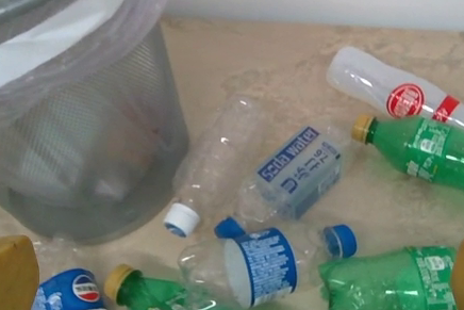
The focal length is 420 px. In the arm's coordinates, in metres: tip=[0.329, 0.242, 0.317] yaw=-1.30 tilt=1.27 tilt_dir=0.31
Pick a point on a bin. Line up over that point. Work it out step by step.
Bin: at (42, 95)
Spot straight below the gripper: below the image
Offset right in the image ≈ -0.147 m
Offset up in the image ≈ 0.157 m
Image right, in the arm's axes = (cos(yaw), sin(yaw)) = (cos(-1.30), sin(-1.30)) = (0.267, -0.964)
Image up, in the arm's axes = (-sin(yaw), cos(yaw)) = (0.964, 0.267)
Move = offset right × image right + offset up × image up = -0.147 × (0.267, -0.964) + 0.157 × (0.964, 0.267) = (0.112, 0.184) m
Goal = tip + move = (0.329, 0.242) + (0.112, 0.184) = (0.441, 0.426) m
Distance to move = √(0.112² + 0.184²) = 0.215 m
Already lined up (within 0.02 m)? 0.215 ≥ 0.02, so no
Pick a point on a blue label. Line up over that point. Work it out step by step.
Blue label: at (266, 249)
Spot straight below the gripper: below the image
Offset right in the image ≈ -0.018 m
Offset up in the image ≈ 0.119 m
Image right, in the arm's axes = (cos(yaw), sin(yaw)) = (cos(-1.30), sin(-1.30)) = (0.267, -0.964)
Image up, in the arm's axes = (-sin(yaw), cos(yaw)) = (0.964, 0.267)
Move = offset right × image right + offset up × image up = -0.018 × (0.267, -0.964) + 0.119 × (0.964, 0.267) = (0.110, 0.049) m
Goal = tip + move = (0.329, 0.242) + (0.110, 0.049) = (0.439, 0.291) m
Distance to move = √(0.110² + 0.049²) = 0.120 m
Already lined up (within 0.02 m)? 0.120 ≥ 0.02, so no
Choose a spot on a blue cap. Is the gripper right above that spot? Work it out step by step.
Blue cap: at (340, 237)
Spot straight below the gripper: below the image
Offset right in the image ≈ 0.046 m
Offset up in the image ≈ 0.142 m
Image right, in the arm's axes = (cos(yaw), sin(yaw)) = (cos(-1.30), sin(-1.30)) = (0.267, -0.964)
Image up, in the arm's axes = (-sin(yaw), cos(yaw)) = (0.964, 0.267)
Move = offset right × image right + offset up × image up = 0.046 × (0.267, -0.964) + 0.142 × (0.964, 0.267) = (0.149, -0.006) m
Goal = tip + move = (0.329, 0.242) + (0.149, -0.006) = (0.478, 0.236) m
Distance to move = √(0.149² + (-0.006)²) = 0.149 m
Lined up (within 0.02 m)? 0.149 ≥ 0.02, so no
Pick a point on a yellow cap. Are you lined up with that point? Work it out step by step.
Yellow cap: at (114, 279)
Spot straight below the gripper: below the image
Offset right in the image ≈ -0.154 m
Offset up in the image ≈ 0.111 m
Image right, in the arm's axes = (cos(yaw), sin(yaw)) = (cos(-1.30), sin(-1.30)) = (0.267, -0.964)
Image up, in the arm's axes = (-sin(yaw), cos(yaw)) = (0.964, 0.267)
Move = offset right × image right + offset up × image up = -0.154 × (0.267, -0.964) + 0.111 × (0.964, 0.267) = (0.066, 0.178) m
Goal = tip + move = (0.329, 0.242) + (0.066, 0.178) = (0.395, 0.420) m
Distance to move = √(0.066² + 0.178²) = 0.190 m
Lined up (within 0.02 m)? 0.190 ≥ 0.02, so no
